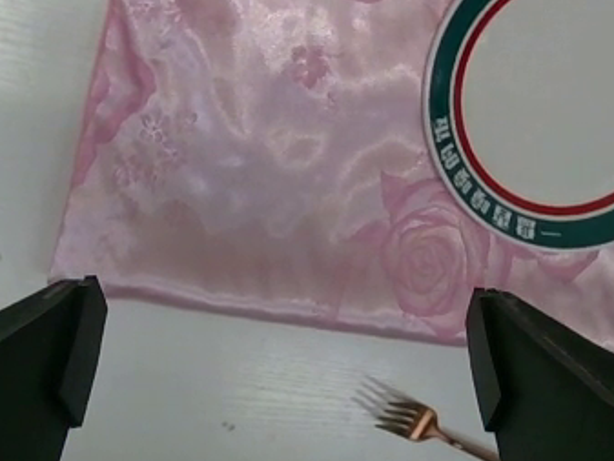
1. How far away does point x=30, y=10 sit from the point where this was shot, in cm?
35.5 cm
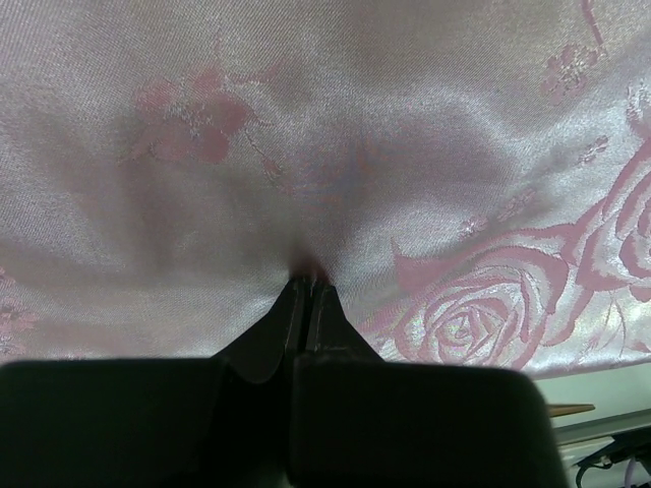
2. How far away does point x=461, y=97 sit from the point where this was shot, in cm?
10.3 cm
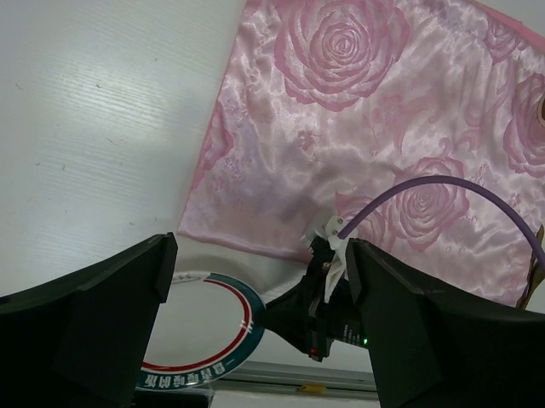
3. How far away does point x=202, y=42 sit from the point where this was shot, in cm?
34.7 cm
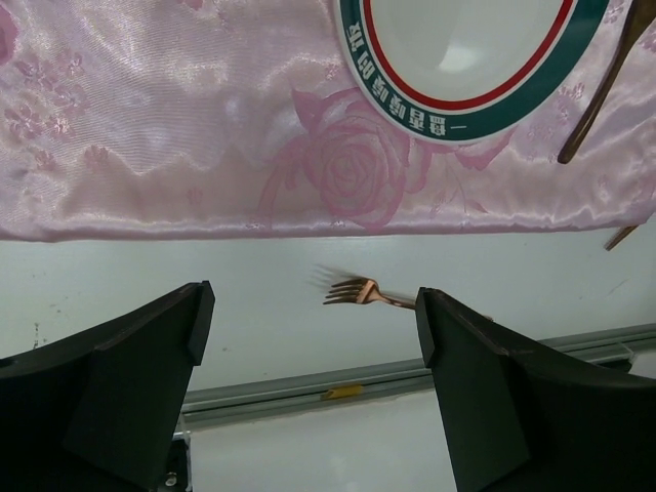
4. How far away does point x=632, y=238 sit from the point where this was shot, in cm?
44.8 cm
